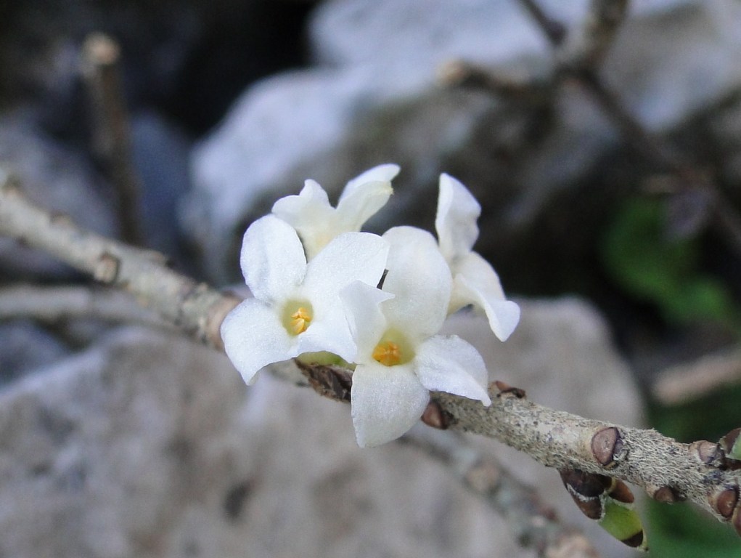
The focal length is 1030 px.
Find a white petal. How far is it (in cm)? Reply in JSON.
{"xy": [416, 282], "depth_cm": 8.8}
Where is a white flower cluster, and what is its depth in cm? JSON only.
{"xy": [361, 314], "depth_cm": 8.3}
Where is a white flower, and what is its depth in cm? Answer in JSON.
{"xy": [407, 341], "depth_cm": 9.2}
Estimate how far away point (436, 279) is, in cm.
8.8
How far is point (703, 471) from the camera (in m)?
0.079
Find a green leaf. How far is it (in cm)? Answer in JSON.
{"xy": [623, 524], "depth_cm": 8.7}
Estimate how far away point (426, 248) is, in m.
0.090
